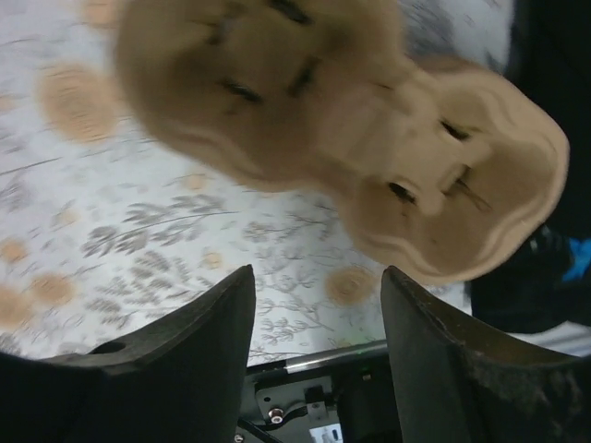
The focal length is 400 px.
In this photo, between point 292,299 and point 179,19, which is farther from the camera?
point 292,299

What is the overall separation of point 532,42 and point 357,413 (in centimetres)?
28.8

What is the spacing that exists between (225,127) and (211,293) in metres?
0.09

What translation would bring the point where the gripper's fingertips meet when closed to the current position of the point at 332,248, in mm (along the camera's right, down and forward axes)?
(20, 0, 150)

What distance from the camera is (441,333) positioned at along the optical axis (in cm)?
8.2

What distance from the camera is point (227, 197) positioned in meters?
0.28

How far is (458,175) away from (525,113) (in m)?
0.07

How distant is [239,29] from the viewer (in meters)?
0.19

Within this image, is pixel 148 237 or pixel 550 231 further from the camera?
pixel 148 237

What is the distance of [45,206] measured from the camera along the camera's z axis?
27.0 cm

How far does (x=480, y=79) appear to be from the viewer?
0.17 meters

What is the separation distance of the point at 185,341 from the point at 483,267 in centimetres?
18.6

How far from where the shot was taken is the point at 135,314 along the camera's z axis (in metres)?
0.32

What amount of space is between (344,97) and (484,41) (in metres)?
0.12

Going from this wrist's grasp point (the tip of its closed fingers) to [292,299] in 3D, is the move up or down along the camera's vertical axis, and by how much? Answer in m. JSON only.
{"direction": "down", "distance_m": 0.042}

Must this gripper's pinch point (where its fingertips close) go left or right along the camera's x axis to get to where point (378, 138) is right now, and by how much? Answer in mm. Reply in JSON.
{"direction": "right", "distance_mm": 29}

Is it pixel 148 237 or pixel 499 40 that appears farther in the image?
pixel 148 237

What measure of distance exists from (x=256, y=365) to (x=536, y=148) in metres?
0.27

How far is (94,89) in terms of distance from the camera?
0.24m

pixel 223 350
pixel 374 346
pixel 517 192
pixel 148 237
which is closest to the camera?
pixel 223 350

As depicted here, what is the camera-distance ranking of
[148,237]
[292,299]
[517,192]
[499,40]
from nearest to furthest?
[517,192] → [499,40] → [148,237] → [292,299]

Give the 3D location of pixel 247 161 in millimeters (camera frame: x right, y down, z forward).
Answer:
(-22, -28, 186)

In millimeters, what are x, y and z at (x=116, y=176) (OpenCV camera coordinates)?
(-115, -29, 264)

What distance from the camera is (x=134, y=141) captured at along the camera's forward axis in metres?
0.25

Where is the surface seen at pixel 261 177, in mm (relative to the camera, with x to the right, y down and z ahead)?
(-15, -20, 189)

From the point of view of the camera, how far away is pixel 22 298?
0.994ft

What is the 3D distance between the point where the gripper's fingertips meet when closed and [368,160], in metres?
0.07
